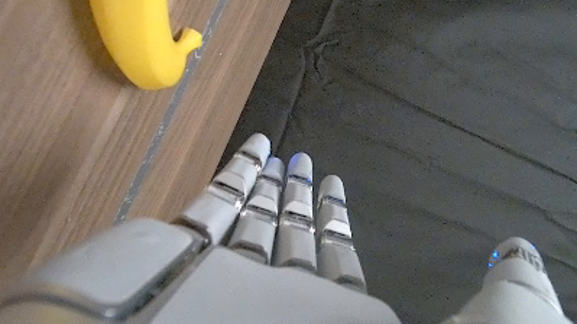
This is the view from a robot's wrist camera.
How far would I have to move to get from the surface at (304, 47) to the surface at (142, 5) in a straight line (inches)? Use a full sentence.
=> The distance of the surface at (304, 47) from the surface at (142, 5) is about 18.6 inches.
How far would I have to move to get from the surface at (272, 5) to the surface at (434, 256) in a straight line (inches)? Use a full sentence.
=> The distance of the surface at (272, 5) from the surface at (434, 256) is about 20.0 inches.
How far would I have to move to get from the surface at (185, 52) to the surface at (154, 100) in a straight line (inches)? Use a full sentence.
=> The distance of the surface at (185, 52) from the surface at (154, 100) is about 2.0 inches.
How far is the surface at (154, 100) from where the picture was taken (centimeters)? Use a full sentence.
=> The camera sees the surface at (154, 100) at a depth of 29.6 centimeters.
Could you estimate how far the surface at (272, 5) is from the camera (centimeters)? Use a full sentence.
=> The distance from the camera to the surface at (272, 5) is 53.3 centimeters.
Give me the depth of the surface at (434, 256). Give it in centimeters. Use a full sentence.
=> The surface at (434, 256) is at a depth of 59.1 centimeters.
